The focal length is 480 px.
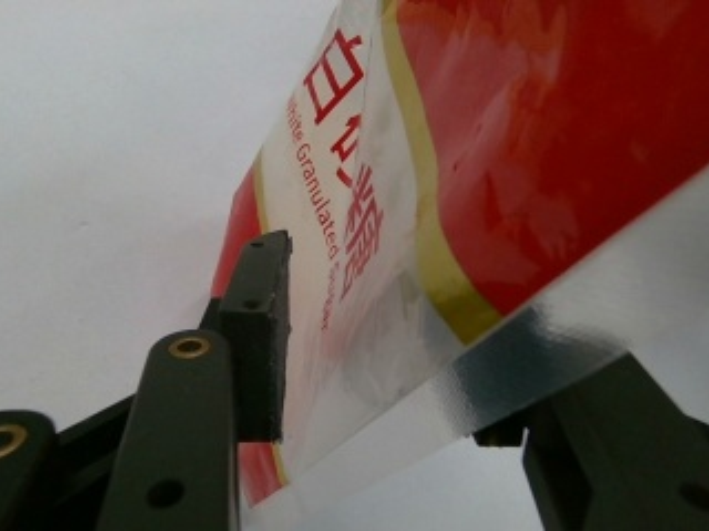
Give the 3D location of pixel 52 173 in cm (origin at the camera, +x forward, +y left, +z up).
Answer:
(19.4, 13.0, 4.0)

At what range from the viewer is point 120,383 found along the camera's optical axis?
16.2 cm

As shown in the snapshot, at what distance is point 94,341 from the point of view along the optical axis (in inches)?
6.52

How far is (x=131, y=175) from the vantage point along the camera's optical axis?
209mm

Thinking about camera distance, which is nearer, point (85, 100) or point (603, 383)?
point (603, 383)

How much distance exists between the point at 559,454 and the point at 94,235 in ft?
0.605

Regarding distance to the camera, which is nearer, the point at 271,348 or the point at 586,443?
the point at 586,443

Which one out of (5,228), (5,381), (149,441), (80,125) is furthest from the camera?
(80,125)

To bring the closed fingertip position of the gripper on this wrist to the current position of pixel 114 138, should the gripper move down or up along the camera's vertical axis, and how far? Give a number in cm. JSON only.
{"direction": "up", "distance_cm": 6.2}

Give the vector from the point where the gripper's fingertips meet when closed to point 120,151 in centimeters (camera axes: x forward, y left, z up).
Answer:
(10.2, 10.8, 5.5)

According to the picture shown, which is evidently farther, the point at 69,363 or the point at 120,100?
the point at 120,100

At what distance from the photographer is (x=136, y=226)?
7.74 inches

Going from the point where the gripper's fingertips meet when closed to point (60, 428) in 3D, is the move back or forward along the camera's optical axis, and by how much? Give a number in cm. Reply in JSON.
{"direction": "forward", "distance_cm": 3.6}

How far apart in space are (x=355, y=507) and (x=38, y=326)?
130mm

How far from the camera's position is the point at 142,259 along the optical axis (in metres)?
0.190

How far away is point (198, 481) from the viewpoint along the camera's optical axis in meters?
0.050

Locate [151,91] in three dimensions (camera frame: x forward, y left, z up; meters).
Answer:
(0.240, 0.105, 0.090)

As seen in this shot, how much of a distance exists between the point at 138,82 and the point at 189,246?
0.342 feet

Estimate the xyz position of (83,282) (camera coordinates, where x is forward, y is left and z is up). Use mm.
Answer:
(175, 104, -6)

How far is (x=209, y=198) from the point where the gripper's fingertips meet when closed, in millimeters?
131

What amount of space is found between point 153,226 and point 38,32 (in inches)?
5.29

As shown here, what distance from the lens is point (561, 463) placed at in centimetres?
6.4

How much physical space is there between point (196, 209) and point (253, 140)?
0.057m

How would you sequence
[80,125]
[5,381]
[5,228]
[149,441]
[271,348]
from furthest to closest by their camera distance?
[80,125] → [5,228] → [5,381] → [271,348] → [149,441]

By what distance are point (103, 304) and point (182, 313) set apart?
3.0 centimetres

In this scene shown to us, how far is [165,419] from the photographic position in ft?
0.192

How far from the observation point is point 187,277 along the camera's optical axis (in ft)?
0.635
